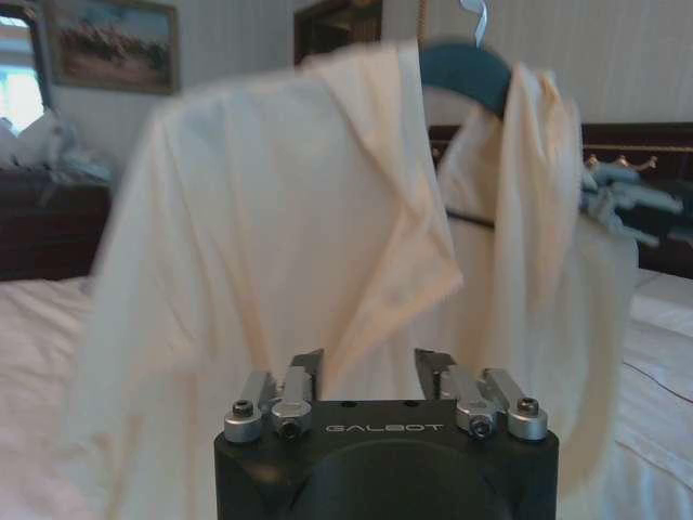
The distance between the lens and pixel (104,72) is 9 feet.
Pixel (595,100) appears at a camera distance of 6 feet.
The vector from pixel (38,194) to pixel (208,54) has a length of 5 feet.
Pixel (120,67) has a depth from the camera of 9 feet.
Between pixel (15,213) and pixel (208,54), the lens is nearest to pixel (15,213).
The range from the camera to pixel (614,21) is 5 feet.
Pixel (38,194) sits 7 feet from the camera.
